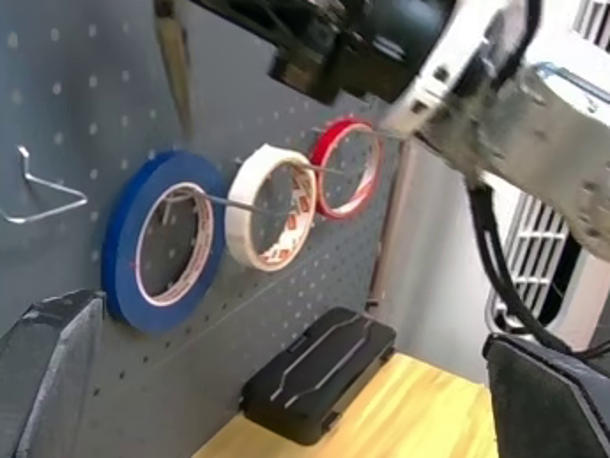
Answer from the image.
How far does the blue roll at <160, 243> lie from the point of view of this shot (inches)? Somewhere near 17.4 in.
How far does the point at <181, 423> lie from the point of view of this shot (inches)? Somewhere near 21.3 in.
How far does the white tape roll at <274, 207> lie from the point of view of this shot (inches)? Somewhere near 22.4 in.
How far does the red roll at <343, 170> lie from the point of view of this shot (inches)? Somewhere near 27.2 in.
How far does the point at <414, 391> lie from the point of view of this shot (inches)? Somewhere near 27.8 in.
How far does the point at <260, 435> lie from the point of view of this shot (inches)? Somewhere near 24.6 in.
